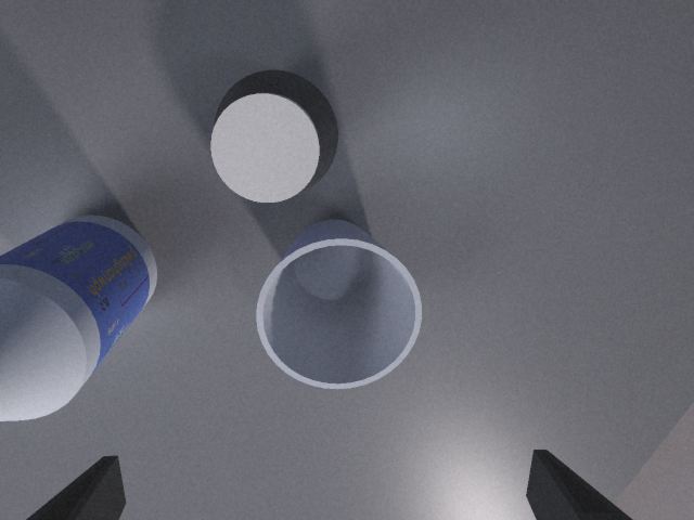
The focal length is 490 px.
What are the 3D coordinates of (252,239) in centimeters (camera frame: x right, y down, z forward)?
(-5.7, -1.2, 29.4)

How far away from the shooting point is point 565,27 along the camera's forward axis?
0.875ft

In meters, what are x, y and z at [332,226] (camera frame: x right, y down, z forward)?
(-0.008, -0.017, 0.258)

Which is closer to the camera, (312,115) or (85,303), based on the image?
(312,115)

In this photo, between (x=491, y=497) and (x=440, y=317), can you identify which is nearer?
(x=440, y=317)

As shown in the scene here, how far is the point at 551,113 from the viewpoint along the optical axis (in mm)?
281

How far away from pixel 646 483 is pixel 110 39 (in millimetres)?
1553

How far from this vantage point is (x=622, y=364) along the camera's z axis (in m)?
0.341

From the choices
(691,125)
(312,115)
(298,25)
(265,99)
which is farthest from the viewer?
(691,125)

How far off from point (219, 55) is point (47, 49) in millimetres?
88

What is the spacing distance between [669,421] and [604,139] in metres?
0.221

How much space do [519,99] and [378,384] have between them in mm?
200

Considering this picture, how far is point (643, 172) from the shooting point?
29.7cm

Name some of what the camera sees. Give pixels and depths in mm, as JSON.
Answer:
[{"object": "bottle", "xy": [273, 137], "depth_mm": 136}, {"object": "cup", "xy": [338, 308], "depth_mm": 298}]

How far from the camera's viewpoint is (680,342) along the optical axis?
1.111 feet

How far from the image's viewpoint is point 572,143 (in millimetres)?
288

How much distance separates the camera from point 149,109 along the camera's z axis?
267 mm

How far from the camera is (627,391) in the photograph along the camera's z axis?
0.349 m
